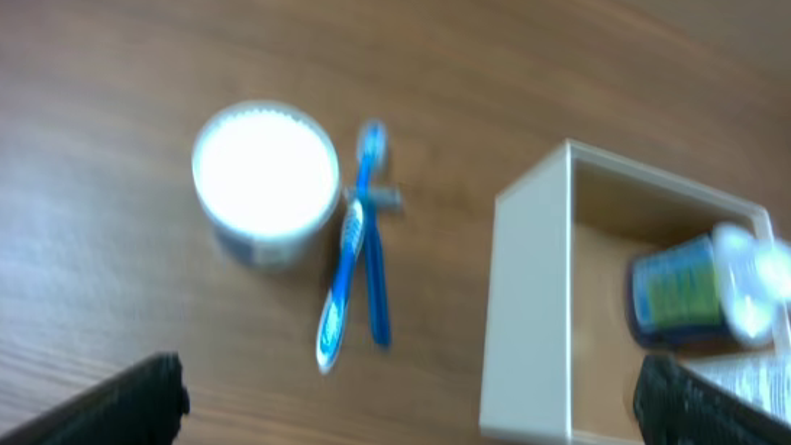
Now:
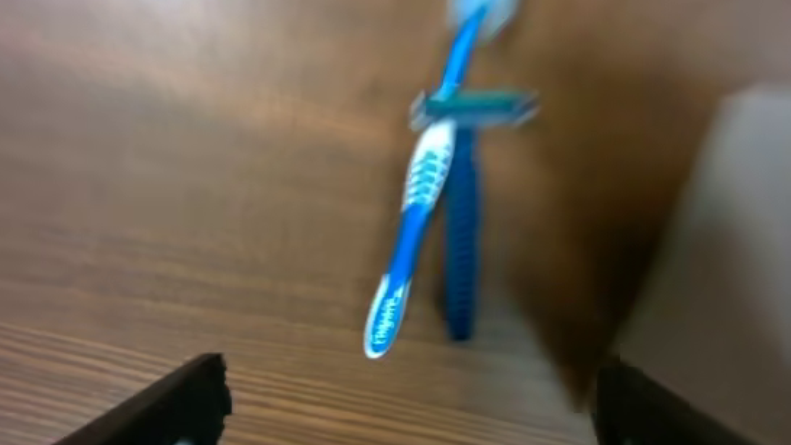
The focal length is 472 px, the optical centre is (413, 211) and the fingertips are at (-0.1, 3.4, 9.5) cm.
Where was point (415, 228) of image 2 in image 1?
[348, 260]
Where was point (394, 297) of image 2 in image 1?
[337, 310]
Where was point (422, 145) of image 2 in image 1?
[349, 212]
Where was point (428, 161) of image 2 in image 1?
[353, 222]
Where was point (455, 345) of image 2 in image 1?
[380, 354]
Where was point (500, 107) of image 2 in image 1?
[387, 195]
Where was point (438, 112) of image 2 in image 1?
[355, 194]
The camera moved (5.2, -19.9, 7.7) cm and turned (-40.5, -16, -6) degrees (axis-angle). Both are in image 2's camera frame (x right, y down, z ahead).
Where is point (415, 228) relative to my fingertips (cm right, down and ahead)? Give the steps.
In image 1: (348, 260)
Lens distortion: small
With the camera's turn undone = (348, 260) rotated by (40.5, 16, 6) degrees = (502, -118)
Shift in y = -118 - 228 = -346 px
Pixels from centre = -118 - 211 = -329 px
Depth = (focal length * move down - pixels from centre * move ahead) / shift = (472 * (-19.9) - (-329) * 7.7) / (-346) = (-9392.8 - (-2533.3)) / (-346) = -6859.5 / (-346) = 19.8 cm
Right of the camera = (x - centre x) * depth / focal length = (415 - 413) * 19.8 / 472 = 0.1 cm
Down from the camera = (y - centre y) * depth / focal length = (228 - 211) * 19.8 / 472 = 0.7 cm
From the fingertips = (right, down, depth) - fingertips = (0.1, 0.7, 19.8) - (-0.1, 3.4, 9.5) = (0.2, -2.7, 10.3) cm
Is that point where the fingertips would close? no
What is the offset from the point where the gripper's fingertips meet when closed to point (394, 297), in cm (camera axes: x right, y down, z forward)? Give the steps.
In image 1: (337, 310)
Lens distortion: small
With the camera's turn undone = (337, 310) rotated by (40.5, 16, 6) degrees = (483, -51)
Shift in y = -51 - 297 = -348 px
Pixels from centre = -51 - 211 = -262 px
Depth = (focal length * move down - pixels from centre * move ahead) / shift = (472 * (-19.9) - (-262) * 7.7) / (-348) = (-9392.8 - (-2017.4)) / (-348) = -7375.4 / (-348) = 21.2 cm
Right of the camera = (x - centre x) * depth / focal length = (394 - 413) * 21.2 / 472 = -0.9 cm
Down from the camera = (y - centre y) * depth / focal length = (297 - 211) * 21.2 / 472 = 3.9 cm
From the fingertips = (right, down, depth) - fingertips = (-0.9, 3.9, 21.2) - (-0.1, 3.4, 9.5) = (-0.8, 0.5, 11.7) cm
Is that point where the fingertips would close? no
